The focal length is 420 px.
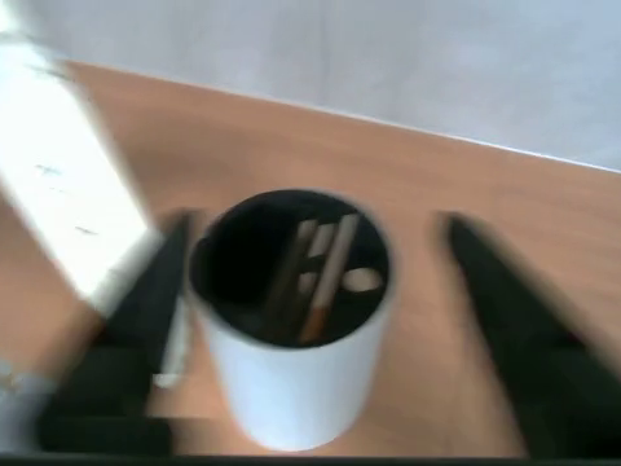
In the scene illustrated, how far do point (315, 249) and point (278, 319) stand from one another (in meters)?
0.06

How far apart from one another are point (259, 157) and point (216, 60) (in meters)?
0.24

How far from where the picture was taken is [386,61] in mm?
691

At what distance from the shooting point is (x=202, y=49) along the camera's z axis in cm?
80.8

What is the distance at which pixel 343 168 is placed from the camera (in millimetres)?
697

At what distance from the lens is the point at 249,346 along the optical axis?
265 millimetres

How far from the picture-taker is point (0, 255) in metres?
0.58

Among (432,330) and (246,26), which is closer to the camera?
(432,330)

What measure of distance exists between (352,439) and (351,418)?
0.05 meters

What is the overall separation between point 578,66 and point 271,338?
560mm

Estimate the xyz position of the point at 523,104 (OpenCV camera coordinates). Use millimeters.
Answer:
(314, -191, 634)

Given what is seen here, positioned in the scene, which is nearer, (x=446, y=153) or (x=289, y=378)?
(x=289, y=378)

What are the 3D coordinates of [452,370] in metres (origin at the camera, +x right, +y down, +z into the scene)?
(0.154, 0.150, 0.465)

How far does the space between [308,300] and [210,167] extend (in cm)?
48.4

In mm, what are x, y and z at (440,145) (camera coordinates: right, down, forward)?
(207, -140, 682)

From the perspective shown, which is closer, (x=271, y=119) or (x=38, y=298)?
(x=38, y=298)

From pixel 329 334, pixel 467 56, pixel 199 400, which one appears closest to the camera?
pixel 329 334

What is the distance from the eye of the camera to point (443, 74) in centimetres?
66.5

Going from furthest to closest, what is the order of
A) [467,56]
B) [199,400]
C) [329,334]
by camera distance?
[467,56]
[199,400]
[329,334]

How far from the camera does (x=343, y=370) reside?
28.7 cm

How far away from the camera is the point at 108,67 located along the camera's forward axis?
0.95 metres

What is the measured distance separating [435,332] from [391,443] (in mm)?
138

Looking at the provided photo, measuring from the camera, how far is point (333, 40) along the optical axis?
0.70m
